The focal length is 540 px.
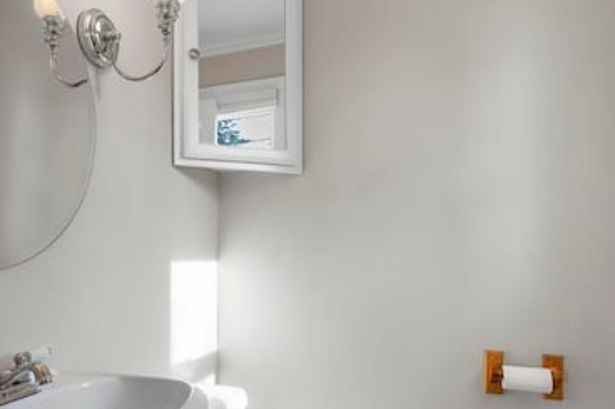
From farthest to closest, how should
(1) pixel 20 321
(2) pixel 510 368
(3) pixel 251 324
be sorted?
(3) pixel 251 324 > (2) pixel 510 368 > (1) pixel 20 321

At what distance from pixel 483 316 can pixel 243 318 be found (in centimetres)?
82

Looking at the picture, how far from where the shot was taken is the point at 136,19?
1.58m

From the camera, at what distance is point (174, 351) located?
1.67 meters

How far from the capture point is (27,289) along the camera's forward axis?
1135 millimetres

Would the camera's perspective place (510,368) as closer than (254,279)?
Yes

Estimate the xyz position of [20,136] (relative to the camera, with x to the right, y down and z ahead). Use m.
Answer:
(-0.64, -0.15, 1.17)

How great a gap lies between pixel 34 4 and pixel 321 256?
1.14 meters

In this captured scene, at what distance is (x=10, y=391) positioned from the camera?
37.6 inches

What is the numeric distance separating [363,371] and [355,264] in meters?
0.37

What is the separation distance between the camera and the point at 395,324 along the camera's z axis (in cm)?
180

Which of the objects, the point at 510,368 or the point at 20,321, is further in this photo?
the point at 510,368

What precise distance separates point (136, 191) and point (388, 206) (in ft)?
2.72

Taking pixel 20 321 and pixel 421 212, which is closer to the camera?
pixel 20 321

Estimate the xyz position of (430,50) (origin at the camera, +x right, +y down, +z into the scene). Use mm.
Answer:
(394, -494, 1850)

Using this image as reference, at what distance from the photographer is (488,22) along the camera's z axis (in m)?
1.80

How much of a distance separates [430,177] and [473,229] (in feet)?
0.71

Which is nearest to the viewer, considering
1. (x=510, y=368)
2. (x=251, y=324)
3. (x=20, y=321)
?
(x=20, y=321)

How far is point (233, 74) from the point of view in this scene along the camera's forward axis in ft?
6.00

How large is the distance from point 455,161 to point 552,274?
0.46m

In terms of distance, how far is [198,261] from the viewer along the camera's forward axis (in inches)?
72.8

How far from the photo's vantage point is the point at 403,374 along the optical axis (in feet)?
5.83

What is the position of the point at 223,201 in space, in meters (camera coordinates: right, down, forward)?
(-0.32, -0.01, 2.00)
